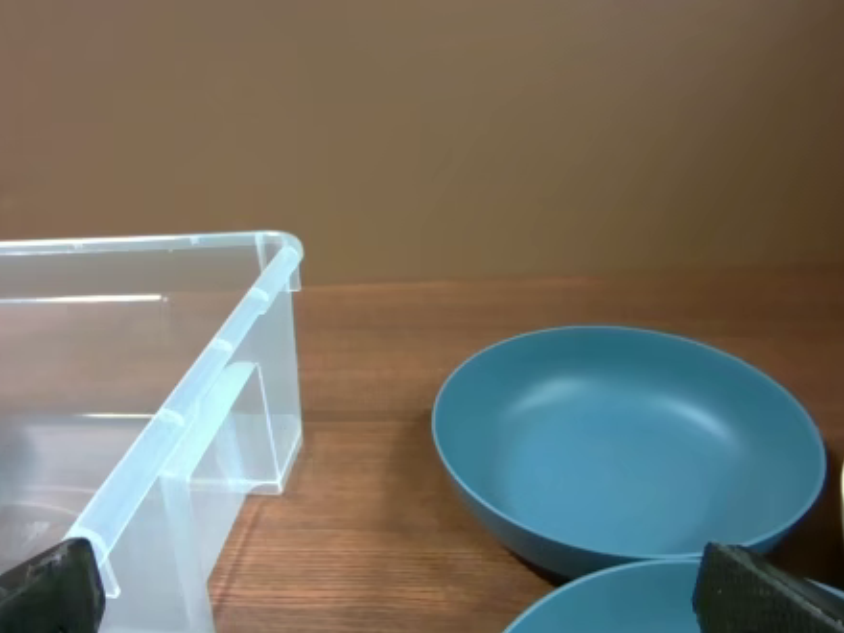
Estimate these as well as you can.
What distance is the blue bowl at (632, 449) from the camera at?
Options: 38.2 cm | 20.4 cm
38.2 cm
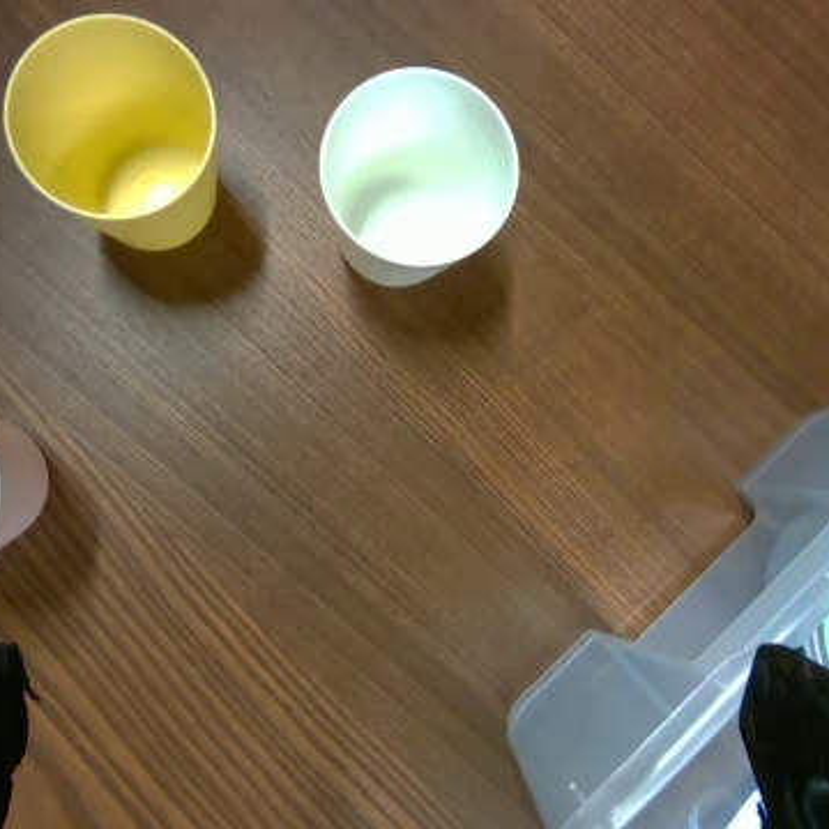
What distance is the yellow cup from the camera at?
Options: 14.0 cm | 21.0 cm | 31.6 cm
31.6 cm
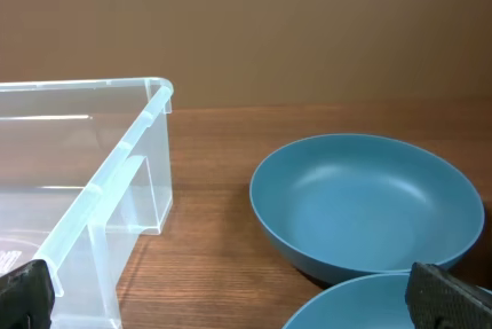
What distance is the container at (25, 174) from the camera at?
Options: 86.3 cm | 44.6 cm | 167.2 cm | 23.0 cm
44.6 cm
